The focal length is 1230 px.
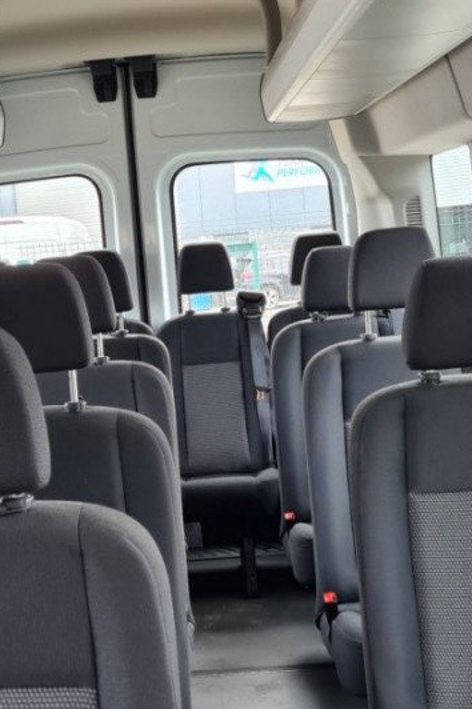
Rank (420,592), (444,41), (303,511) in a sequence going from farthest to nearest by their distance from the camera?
(303,511) > (444,41) > (420,592)

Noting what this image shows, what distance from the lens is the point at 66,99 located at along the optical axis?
9.67 meters

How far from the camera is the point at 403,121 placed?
6.91m

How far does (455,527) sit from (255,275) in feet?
22.6

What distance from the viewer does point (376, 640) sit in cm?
310

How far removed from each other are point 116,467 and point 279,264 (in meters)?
6.82

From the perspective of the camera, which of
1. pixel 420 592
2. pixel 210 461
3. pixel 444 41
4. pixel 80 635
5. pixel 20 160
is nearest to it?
pixel 80 635

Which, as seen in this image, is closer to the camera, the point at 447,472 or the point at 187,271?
the point at 447,472

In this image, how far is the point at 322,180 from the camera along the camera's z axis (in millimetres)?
10002

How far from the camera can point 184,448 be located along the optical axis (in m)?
7.06

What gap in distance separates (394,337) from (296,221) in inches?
202

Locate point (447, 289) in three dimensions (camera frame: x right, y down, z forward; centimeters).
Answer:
(53, -16, 321)

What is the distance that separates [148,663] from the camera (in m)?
1.77

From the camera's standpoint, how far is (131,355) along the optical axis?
5985mm

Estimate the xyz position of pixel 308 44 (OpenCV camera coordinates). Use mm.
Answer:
(277, -1208, 4921)

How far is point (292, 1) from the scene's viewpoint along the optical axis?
7.80 metres

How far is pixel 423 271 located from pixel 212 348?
12.9ft

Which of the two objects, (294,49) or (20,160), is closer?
(294,49)

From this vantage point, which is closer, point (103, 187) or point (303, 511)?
point (303, 511)

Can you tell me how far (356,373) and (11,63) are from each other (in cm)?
530

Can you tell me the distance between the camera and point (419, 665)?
3.10 meters

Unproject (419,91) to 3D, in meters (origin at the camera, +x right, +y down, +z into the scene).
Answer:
(0.89, -1.29, 6.23)

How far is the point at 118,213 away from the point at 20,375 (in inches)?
309
